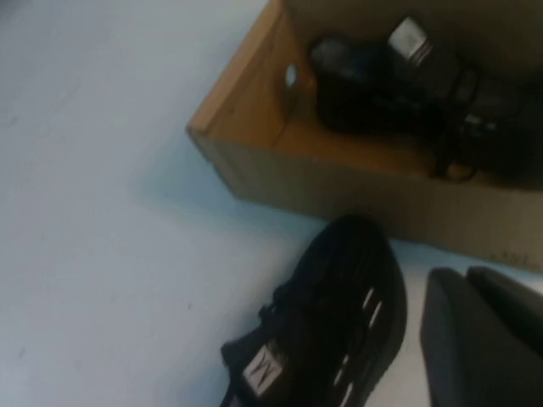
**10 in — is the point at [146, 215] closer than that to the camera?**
no

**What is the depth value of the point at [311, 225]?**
517 mm

